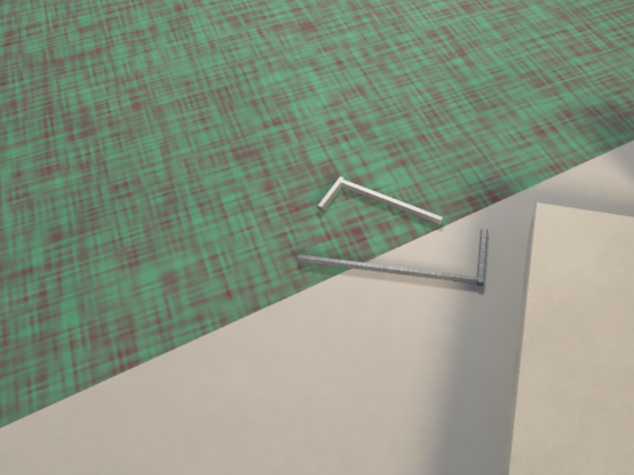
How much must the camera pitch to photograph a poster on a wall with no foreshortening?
51°
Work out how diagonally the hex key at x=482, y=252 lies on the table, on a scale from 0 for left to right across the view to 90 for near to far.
13°
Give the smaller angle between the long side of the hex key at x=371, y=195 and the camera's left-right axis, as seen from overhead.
31°
